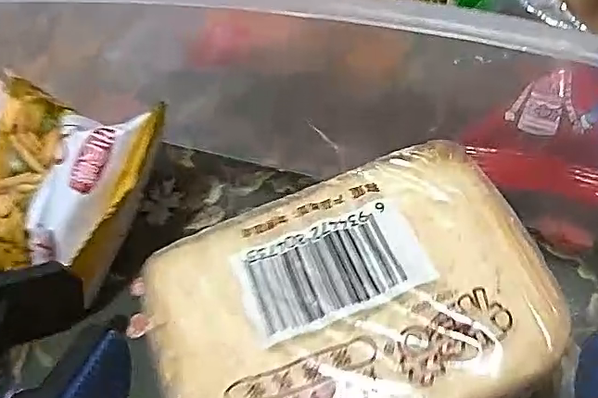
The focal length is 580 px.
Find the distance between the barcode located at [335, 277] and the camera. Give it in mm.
Around 91 mm
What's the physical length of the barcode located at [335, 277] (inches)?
Around 1.2 in
